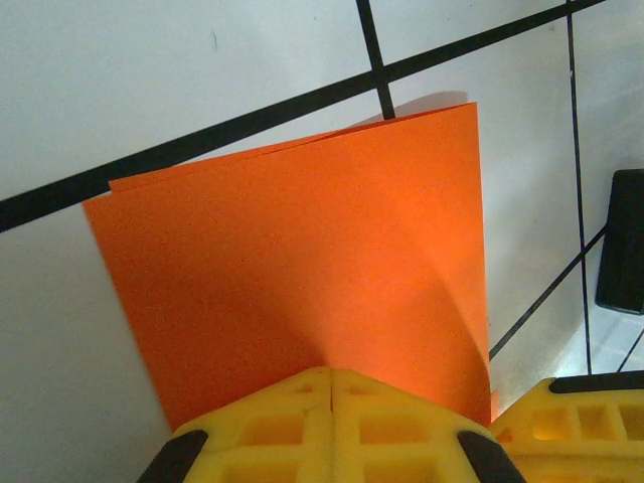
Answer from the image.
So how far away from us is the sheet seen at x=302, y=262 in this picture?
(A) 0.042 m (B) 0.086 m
B
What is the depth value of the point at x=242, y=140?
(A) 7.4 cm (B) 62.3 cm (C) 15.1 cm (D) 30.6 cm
A
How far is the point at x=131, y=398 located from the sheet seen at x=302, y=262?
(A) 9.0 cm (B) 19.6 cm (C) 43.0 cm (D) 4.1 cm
D
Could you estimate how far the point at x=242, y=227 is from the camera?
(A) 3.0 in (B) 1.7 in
A
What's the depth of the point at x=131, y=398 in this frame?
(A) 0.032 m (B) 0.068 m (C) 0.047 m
B
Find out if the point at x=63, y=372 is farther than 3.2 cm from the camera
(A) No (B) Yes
B
